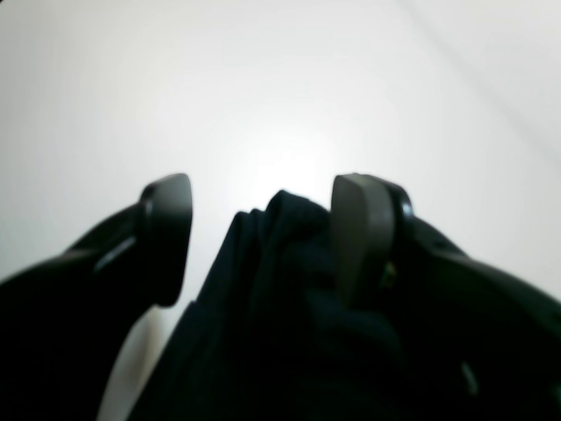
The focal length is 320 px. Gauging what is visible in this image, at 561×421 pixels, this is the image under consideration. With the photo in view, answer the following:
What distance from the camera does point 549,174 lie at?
0.793 feet

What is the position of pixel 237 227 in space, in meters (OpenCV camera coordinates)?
(-0.027, 0.011, 0.195)

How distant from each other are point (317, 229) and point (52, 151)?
183mm

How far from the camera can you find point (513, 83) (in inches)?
10.72

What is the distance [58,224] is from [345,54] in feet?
0.811

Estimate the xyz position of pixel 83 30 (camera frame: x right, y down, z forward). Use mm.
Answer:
(-158, -145, 247)

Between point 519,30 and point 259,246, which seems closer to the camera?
point 259,246

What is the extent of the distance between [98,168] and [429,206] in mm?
224

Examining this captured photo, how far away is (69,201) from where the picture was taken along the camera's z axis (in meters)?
0.195

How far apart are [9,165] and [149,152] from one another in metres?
0.090

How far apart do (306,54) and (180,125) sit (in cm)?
12.0

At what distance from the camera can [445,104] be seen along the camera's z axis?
0.256 meters

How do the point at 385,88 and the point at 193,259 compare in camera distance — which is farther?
the point at 385,88

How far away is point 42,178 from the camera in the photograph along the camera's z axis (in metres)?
0.198

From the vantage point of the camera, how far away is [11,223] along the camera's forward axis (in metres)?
0.186

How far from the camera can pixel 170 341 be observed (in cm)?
16.4

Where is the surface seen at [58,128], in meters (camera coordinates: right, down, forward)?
(-0.154, -0.057, 0.213)

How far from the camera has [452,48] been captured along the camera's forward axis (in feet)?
0.922

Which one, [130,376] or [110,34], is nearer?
[130,376]

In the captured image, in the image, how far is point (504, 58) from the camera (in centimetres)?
28.3

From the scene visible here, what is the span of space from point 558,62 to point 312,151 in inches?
9.71
